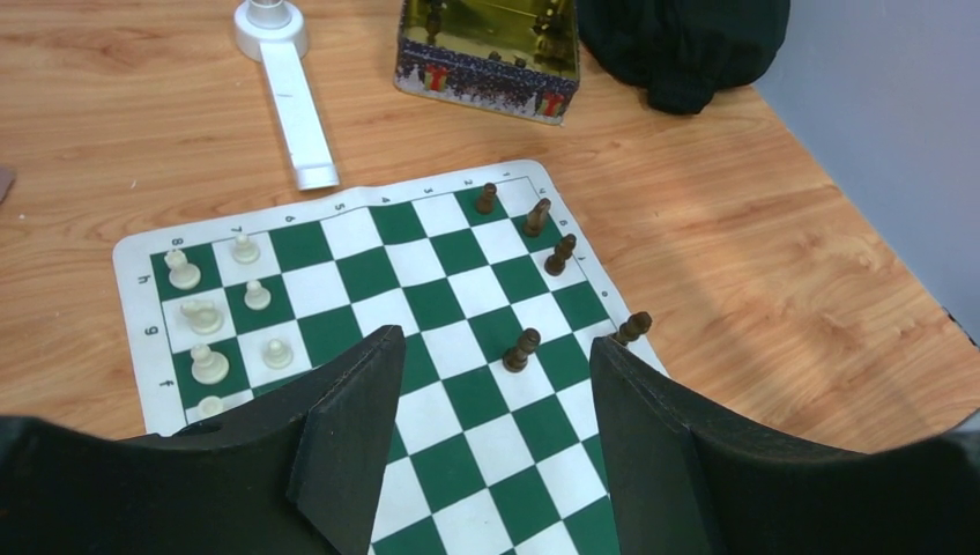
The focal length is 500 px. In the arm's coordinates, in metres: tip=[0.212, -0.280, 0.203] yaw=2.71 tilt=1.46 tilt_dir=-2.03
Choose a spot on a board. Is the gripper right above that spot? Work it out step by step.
Board: at (383, 254)
Going straight down, the gripper lands at: (416, 477)
Offset right in the image: about -0.043 m
Offset up in the image: about 0.154 m
Image right, in the arm's axes = (cos(yaw), sin(yaw)) = (cos(2.71), sin(2.71)) = (-0.908, 0.418)
Image up, in the arm's axes = (-sin(yaw), cos(yaw)) = (-0.418, -0.908)
Move = offset right * image right + offset up * image up = -0.043 * (-0.908, 0.418) + 0.154 * (-0.418, -0.908) = (-0.025, -0.158) m
Goal = tip + move = (0.212, -0.280) + (-0.025, -0.158) = (0.187, -0.438) m
Length of the move = sqrt((-0.025)^2 + (-0.158)^2) = 0.160 m
Lined up (within 0.02 m)? 0.160 >= 0.02, so no
